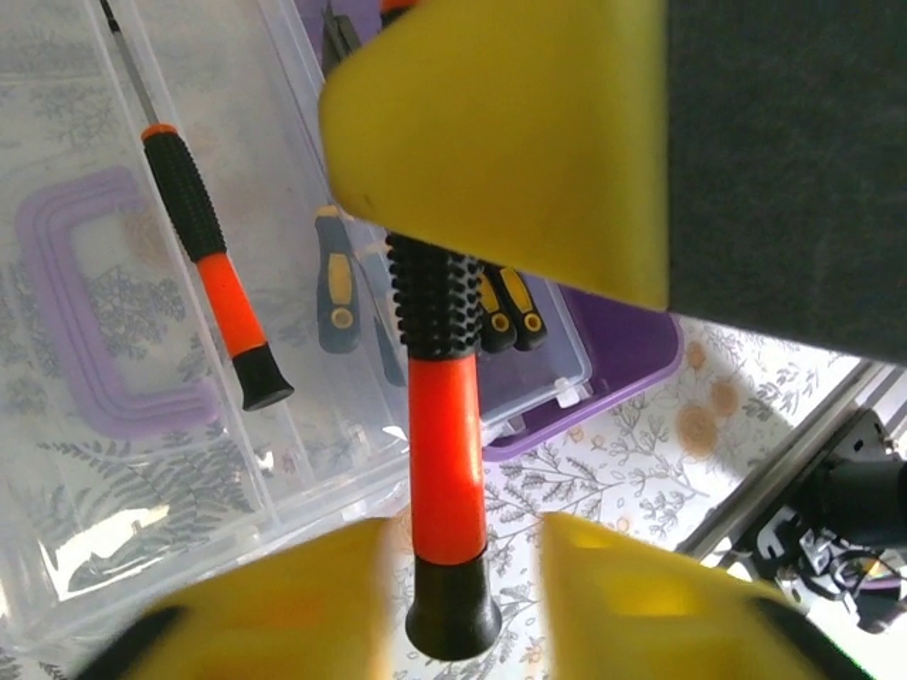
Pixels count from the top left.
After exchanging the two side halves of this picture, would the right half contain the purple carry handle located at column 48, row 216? yes
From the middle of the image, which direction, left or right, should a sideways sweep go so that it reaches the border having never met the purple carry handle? right
